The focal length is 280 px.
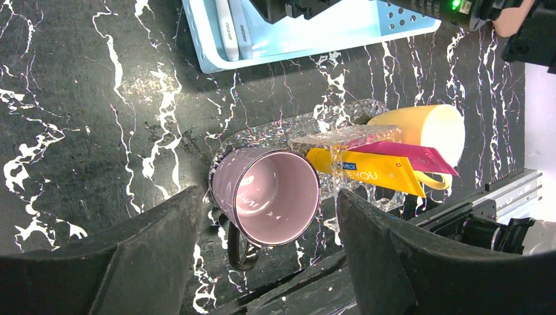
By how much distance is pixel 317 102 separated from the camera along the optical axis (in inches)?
14.61

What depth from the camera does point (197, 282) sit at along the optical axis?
326 mm

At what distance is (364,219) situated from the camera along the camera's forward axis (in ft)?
0.343

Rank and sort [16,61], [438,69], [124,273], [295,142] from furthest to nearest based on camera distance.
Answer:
[438,69] → [295,142] → [16,61] → [124,273]

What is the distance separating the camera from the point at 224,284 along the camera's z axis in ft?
1.116

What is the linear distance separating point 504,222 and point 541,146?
19.9 centimetres

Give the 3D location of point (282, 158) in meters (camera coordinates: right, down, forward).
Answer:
(0.009, -0.002, 0.280)

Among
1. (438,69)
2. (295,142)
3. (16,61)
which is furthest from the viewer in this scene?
(438,69)

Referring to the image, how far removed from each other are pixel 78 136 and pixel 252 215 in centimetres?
18.9

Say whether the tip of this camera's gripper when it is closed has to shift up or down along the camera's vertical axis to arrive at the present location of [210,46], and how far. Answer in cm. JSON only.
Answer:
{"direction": "up", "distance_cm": 10.8}

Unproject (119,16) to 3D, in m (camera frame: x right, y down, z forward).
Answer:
(-0.145, -0.136, 0.264)

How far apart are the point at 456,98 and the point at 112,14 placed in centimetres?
53.3

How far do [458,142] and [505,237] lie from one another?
24.6cm

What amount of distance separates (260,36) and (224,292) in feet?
1.001

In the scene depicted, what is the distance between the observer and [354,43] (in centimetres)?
28.8

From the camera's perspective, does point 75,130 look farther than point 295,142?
No

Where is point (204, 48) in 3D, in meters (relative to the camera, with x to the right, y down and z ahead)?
(-0.054, -0.087, 0.221)

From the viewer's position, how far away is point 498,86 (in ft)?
1.810

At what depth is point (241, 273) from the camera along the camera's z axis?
0.349 metres

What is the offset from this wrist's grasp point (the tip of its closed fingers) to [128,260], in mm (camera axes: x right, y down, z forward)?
(-36, 9, -75)

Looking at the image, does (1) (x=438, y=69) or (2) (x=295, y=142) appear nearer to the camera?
(2) (x=295, y=142)

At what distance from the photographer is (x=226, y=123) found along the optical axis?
1.052 ft

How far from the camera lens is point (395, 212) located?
0.460 m

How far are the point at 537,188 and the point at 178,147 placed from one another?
0.817 metres

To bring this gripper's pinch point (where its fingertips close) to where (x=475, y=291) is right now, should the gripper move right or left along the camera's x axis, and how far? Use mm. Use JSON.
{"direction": "right", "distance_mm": 40}

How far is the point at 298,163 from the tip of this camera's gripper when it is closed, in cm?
12.7

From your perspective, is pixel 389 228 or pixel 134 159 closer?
pixel 389 228
